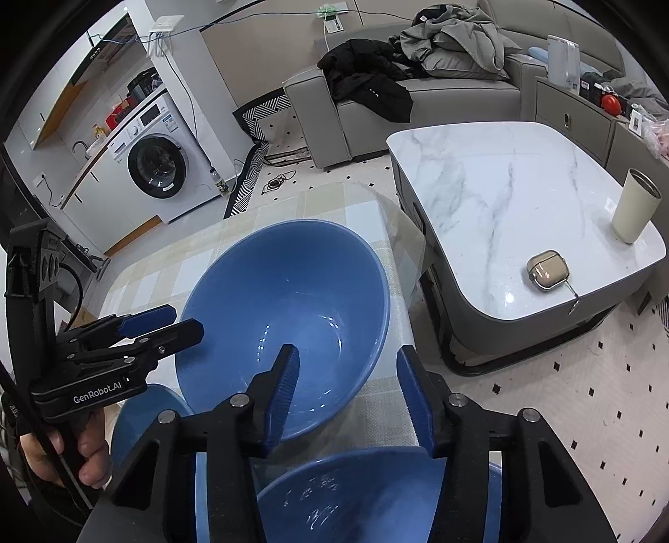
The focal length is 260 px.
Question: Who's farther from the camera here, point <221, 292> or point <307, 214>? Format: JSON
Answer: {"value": "point <307, 214>"}

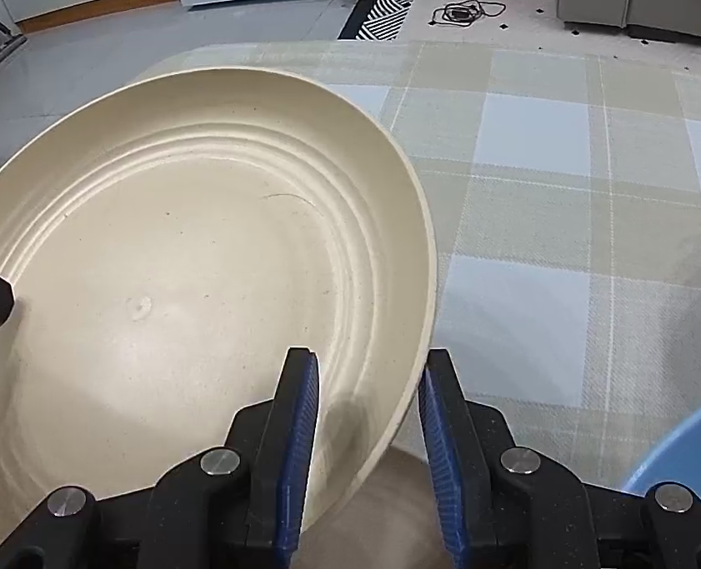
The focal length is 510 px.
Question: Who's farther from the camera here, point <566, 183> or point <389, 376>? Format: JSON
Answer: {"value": "point <566, 183>"}

